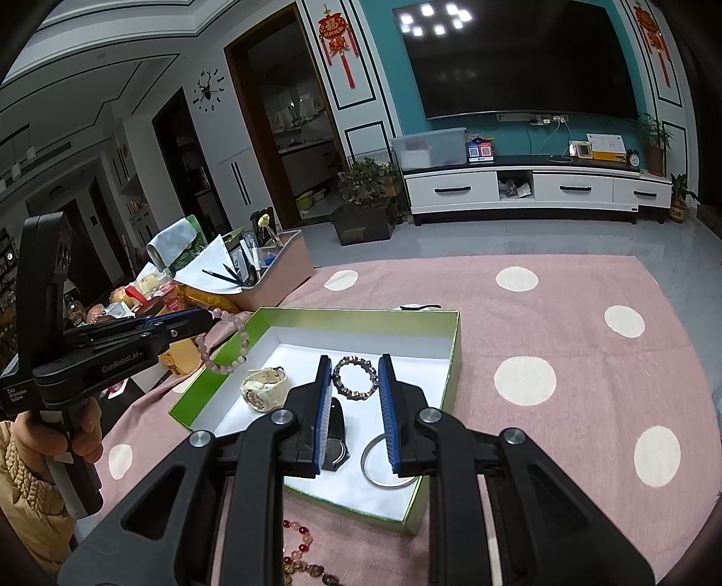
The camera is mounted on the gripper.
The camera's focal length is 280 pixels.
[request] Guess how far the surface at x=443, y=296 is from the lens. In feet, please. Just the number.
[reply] 1.4
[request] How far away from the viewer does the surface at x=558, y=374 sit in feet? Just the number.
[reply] 0.8
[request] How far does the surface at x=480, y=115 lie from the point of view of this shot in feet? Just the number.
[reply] 4.8
